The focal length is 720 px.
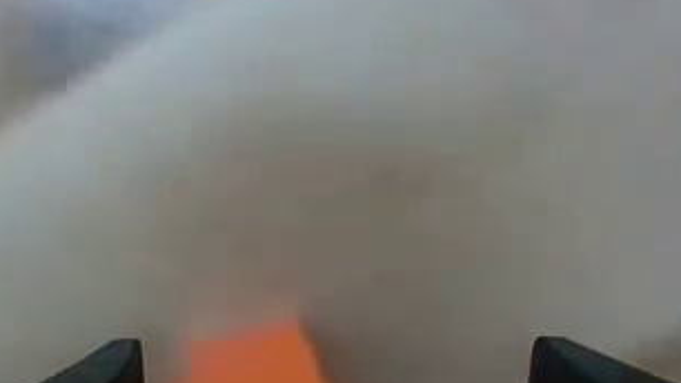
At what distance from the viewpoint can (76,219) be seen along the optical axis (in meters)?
0.109

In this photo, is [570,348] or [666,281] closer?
[570,348]

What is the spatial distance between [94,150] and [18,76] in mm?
15

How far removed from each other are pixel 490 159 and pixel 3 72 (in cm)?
7.6

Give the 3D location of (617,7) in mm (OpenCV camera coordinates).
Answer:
(43, -28, 119)

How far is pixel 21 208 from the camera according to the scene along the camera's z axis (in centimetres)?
10.7

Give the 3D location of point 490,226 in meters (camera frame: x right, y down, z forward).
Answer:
(0.024, 0.006, 0.121)

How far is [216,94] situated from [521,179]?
51 mm

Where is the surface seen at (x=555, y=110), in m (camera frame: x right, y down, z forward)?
(0.034, -0.013, 0.120)

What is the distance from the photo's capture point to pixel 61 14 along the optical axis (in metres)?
0.104

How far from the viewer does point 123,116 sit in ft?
0.354

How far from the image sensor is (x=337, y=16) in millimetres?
111

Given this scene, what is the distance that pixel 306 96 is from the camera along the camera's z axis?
4.42 inches

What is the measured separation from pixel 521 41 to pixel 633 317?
51 millimetres

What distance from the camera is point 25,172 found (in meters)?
0.106

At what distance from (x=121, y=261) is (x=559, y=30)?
0.077m

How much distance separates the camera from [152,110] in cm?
10.9

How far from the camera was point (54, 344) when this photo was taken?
4.36 inches
